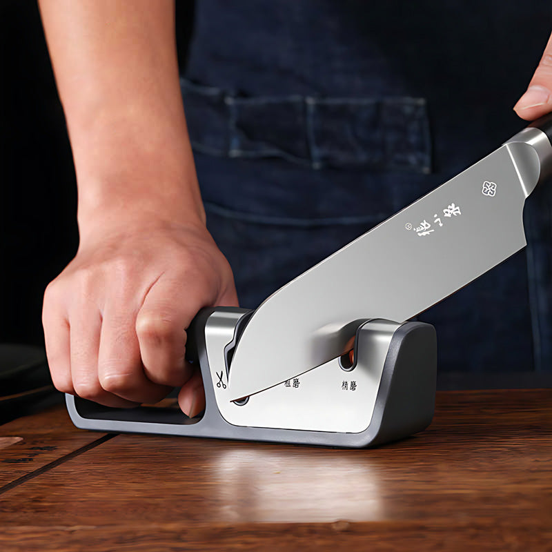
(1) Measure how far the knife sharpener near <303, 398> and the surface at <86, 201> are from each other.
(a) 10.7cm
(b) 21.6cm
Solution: b
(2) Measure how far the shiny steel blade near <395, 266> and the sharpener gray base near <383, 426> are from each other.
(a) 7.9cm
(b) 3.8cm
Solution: a
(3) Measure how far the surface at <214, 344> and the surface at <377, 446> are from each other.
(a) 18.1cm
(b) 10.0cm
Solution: b
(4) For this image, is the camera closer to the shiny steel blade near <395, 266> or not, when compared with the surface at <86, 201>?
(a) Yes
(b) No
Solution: a
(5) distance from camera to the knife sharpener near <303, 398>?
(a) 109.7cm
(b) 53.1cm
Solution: b
